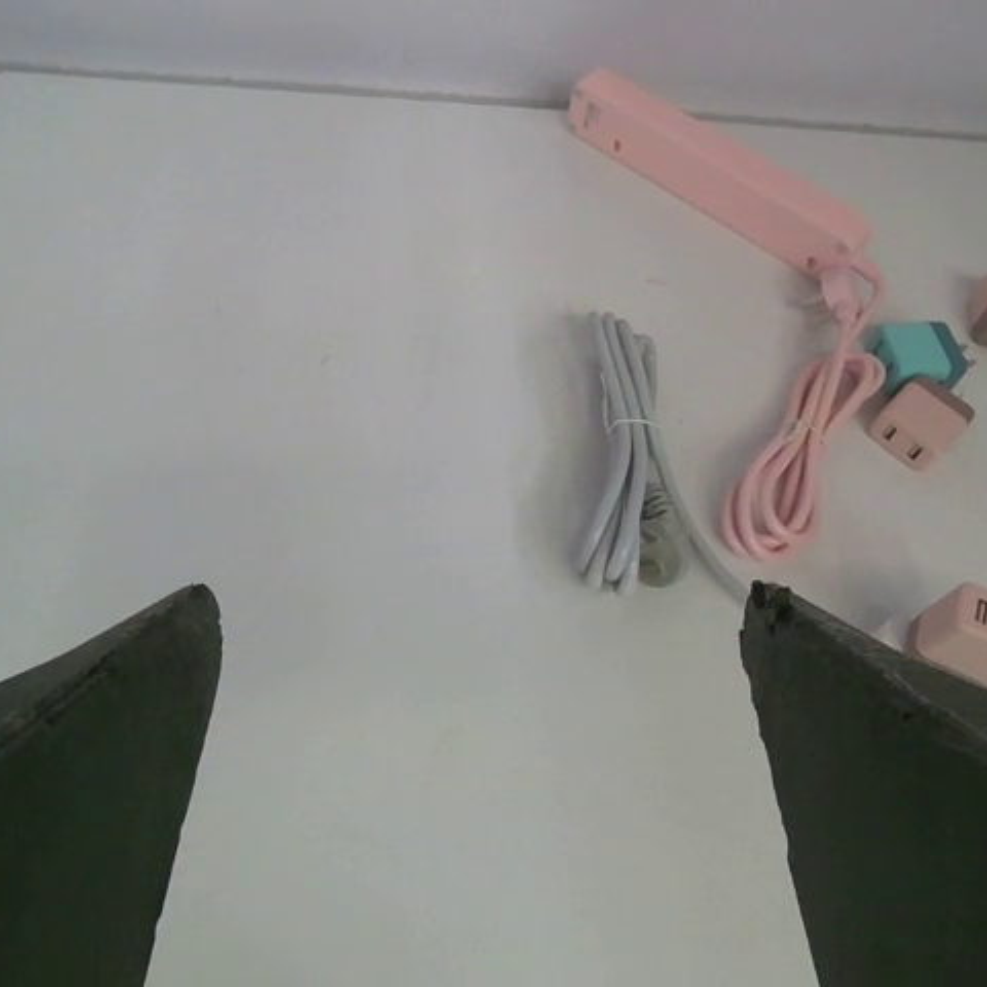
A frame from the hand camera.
> Is the plug at (977, 632) right of the gripper or left of it?
Right
> How far does the hand have to reach forward to get level with the plug at (977, 632) (inches)?
4.4 inches
